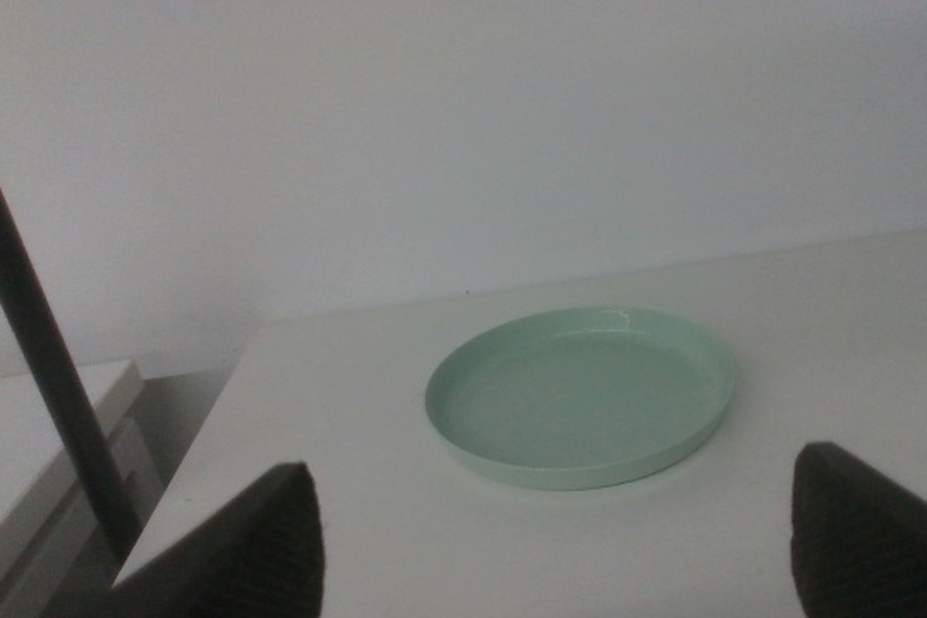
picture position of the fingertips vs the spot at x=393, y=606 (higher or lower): Higher.
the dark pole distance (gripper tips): 367 mm.
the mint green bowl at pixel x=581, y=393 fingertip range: 352 mm.
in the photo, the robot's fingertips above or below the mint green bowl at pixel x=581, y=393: Below.
